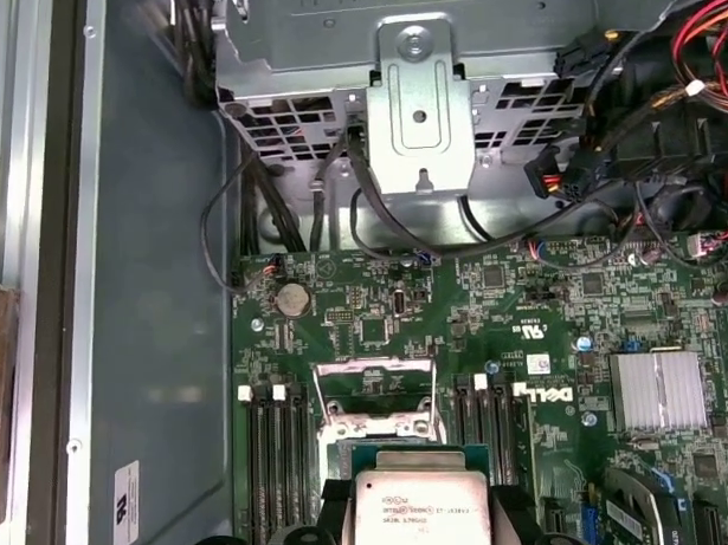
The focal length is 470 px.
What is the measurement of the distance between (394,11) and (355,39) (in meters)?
0.023

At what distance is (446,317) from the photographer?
0.284 meters

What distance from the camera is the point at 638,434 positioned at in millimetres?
266

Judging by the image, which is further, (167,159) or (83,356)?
(167,159)

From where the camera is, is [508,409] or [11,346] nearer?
[508,409]

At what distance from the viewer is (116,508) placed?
6.64 inches

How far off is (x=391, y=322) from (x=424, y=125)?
121 millimetres

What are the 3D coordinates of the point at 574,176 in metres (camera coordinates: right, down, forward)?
(0.090, -0.041, 0.201)

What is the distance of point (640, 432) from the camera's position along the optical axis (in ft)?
0.874

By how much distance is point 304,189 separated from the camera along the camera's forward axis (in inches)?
12.58

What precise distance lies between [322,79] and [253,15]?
0.040m

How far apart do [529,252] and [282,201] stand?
0.160 meters

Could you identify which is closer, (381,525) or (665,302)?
(381,525)

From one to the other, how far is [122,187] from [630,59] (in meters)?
0.226

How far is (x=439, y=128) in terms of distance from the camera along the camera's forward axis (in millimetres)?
215

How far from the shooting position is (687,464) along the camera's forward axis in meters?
0.263

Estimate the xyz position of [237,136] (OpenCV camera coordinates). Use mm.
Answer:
(-83, -89, 305)

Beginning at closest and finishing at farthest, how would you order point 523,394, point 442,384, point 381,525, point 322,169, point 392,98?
point 381,525, point 392,98, point 523,394, point 442,384, point 322,169

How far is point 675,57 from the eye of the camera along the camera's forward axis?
0.631ft

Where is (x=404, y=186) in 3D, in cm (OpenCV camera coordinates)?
(1.8, -3.9, 21.3)

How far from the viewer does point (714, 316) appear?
27.2cm

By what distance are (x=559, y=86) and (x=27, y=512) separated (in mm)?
270

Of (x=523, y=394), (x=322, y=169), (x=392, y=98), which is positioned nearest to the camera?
(x=392, y=98)
